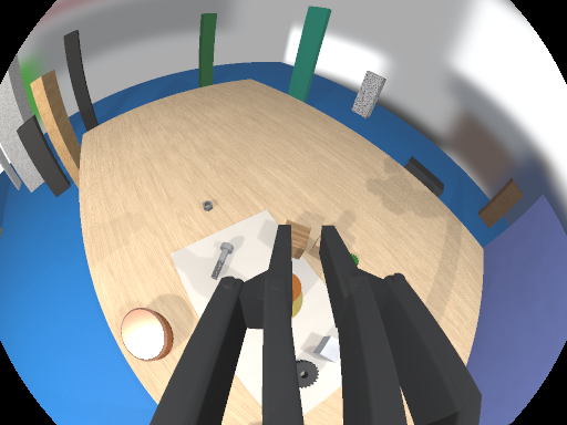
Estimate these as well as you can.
Input: From the camera, how far is the bolt at pixel x=219, y=266 in cm?
Output: 29.8
Input: Determine whether the block at pixel x=328, y=349 is located at a distance greater than 60 centimetres from the camera. Return a boolean.
Output: false
Input: Which lies at the greater depth: the nut at pixel x=207, y=208 or the surface at x=162, y=106?
Output: surface at x=162, y=106
Input: camera to the can at pixel x=146, y=334 distance pls
(in cm)
Output: 18.9
Input: For this image, determine the depth of the cube at pixel x=298, y=238. (in cm)
Output: 32.3
Input: how far is the can at pixel x=146, y=334 from the gear at pixel x=307, y=375 in real life
(in cm)
Output: 24.2
Input: please estimate depth for the gear at pixel x=307, y=375
(in cm)
Output: 21.3
Input: What's the spatial distance between the bolt at pixel x=219, y=266 and the block at pixel x=328, y=349 in cm?
Output: 21.6
